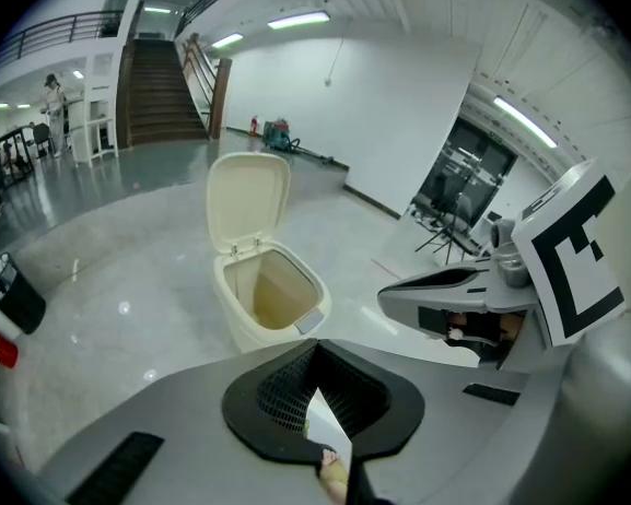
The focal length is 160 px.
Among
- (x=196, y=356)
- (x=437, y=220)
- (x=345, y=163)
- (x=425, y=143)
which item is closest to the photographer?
(x=196, y=356)

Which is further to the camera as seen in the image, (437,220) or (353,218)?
(437,220)

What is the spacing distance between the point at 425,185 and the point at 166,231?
486.8 cm

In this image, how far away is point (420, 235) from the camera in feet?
7.036

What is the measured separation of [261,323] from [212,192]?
0.531 meters

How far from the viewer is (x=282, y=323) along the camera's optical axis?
1.858 ft

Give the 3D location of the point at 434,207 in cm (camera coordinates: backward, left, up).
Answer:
(-324.3, -270.2, 104.8)

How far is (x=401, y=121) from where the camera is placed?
1748mm

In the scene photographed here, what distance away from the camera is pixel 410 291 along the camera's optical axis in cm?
12.5

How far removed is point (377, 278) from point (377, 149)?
197.2 centimetres

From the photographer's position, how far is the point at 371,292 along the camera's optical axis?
97.8cm

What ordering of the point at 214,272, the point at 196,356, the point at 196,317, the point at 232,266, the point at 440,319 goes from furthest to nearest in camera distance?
the point at 196,317, the point at 196,356, the point at 232,266, the point at 214,272, the point at 440,319

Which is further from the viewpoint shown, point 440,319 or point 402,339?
point 402,339

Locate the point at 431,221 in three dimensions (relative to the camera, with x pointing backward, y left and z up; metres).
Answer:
(-2.656, -2.114, 0.582)

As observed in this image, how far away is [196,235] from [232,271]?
71.4cm

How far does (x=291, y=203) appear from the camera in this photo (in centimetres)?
157.6

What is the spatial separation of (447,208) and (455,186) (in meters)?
0.798

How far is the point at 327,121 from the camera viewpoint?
2.272m

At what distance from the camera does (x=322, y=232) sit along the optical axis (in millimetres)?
1339

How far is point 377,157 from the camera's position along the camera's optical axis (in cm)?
212.7

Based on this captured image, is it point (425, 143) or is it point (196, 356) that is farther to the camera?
point (425, 143)

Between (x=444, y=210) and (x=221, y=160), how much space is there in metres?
4.264

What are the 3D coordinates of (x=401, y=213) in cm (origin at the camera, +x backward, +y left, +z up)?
(-225.3, -126.8, 57.7)
